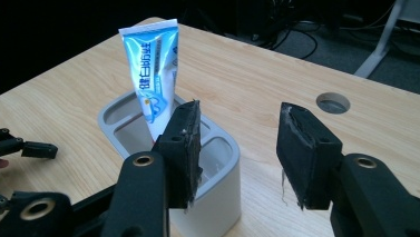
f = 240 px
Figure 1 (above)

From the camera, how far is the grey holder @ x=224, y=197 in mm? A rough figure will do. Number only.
202

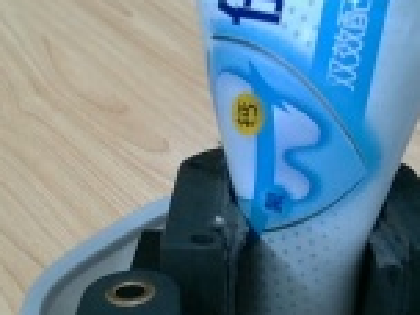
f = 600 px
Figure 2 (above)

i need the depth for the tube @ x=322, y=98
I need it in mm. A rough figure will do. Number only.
72

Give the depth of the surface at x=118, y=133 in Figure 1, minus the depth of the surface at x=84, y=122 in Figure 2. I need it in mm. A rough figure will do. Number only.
-133

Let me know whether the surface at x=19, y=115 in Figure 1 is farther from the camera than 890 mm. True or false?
false

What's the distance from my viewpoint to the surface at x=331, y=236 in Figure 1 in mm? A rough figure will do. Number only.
242

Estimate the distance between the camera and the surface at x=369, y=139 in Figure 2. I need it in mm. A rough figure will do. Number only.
74

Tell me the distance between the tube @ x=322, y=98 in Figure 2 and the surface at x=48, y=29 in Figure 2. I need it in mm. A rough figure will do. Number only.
383

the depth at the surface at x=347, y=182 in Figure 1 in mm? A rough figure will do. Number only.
64

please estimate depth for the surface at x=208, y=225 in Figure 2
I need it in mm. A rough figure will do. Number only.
80

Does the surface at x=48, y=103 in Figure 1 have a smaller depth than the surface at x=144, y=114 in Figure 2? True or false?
false

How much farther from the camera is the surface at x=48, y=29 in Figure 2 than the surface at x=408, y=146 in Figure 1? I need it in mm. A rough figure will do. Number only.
126

